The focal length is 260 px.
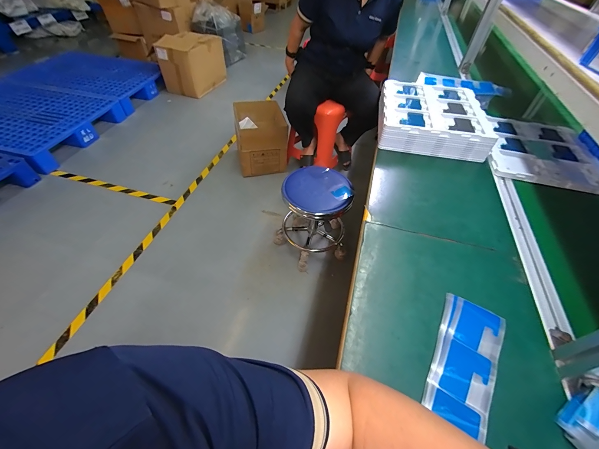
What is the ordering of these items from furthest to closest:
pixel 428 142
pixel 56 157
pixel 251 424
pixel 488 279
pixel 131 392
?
pixel 56 157, pixel 428 142, pixel 488 279, pixel 251 424, pixel 131 392

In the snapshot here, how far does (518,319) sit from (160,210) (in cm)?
156.7

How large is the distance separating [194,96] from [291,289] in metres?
2.017

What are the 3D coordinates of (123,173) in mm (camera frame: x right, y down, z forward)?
(-1089, -316, 1612)

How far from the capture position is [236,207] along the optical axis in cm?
159.8

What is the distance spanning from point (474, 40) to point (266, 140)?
3.461 ft

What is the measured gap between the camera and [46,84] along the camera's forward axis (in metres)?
1.942

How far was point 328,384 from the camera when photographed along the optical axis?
10.56 inches

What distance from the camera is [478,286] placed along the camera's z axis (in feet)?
1.473

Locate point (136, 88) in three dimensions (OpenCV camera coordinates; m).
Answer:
(-1.318, -1.104, 2.103)

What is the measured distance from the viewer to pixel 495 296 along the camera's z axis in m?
0.440

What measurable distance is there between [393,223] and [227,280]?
0.963 metres

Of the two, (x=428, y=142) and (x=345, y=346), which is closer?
(x=345, y=346)

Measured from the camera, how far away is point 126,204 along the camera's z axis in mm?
1440

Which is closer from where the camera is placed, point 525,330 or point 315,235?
point 525,330

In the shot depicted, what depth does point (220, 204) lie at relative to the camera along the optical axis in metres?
1.585

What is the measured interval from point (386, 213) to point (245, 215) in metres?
1.140

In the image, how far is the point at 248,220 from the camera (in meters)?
1.551

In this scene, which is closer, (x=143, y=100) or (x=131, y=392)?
(x=131, y=392)

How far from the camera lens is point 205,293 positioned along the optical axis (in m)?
1.230

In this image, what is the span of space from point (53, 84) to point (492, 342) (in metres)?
2.915

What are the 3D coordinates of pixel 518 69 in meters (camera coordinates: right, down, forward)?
(0.954, -0.674, 1.132)

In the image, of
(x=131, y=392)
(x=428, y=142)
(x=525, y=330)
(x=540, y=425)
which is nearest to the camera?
(x=131, y=392)
